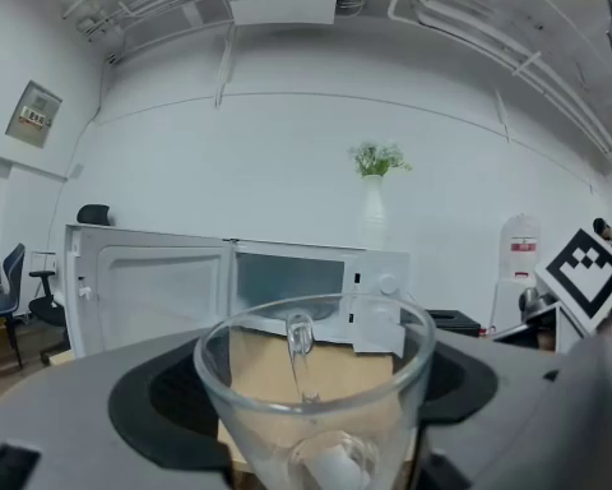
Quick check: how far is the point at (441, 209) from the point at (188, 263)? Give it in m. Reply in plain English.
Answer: The distance from the point at (441, 209) to the point at (188, 263) is 1.486m.
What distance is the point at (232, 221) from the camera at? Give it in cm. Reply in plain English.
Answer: Measured from the camera, the point at (232, 221) is 121.8cm away.
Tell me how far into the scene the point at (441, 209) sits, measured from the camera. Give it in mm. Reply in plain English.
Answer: The point at (441, 209) appears at a camera distance of 1177mm.
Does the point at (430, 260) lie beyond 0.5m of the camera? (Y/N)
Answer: Y
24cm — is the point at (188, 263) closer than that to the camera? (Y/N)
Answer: N
